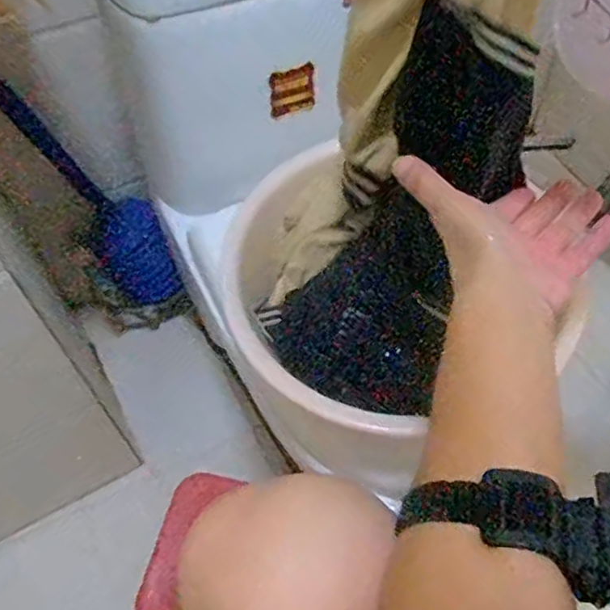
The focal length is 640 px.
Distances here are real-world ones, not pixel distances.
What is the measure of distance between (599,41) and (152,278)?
0.83m

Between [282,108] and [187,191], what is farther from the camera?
[187,191]

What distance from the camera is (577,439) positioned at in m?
1.08

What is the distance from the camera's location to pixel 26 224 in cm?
101.8

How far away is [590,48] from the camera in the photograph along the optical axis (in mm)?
1024

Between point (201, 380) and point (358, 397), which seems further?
point (201, 380)

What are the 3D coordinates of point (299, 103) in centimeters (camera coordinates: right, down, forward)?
(-0.7, -25.6, 80.9)

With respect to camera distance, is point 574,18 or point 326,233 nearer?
point 326,233

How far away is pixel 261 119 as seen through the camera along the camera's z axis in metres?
0.88

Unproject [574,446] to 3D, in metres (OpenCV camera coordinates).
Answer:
(0.451, 0.236, 1.072)

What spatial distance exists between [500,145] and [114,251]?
75.7 centimetres

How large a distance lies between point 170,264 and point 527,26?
0.72 m

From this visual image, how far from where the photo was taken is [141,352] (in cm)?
133.8

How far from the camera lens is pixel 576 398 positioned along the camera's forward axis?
112.1cm

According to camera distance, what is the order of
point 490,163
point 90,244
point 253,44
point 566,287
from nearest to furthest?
point 566,287 → point 490,163 → point 253,44 → point 90,244

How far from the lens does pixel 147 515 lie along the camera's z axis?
104.1cm

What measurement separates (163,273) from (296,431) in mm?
506

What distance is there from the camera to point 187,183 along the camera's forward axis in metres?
1.00

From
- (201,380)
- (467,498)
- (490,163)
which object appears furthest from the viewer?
(201,380)

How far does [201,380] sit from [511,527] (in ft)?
3.79

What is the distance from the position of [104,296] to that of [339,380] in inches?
25.97

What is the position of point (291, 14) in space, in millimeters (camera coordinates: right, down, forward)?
(-16, -340, 742)

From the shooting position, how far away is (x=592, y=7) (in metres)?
0.98
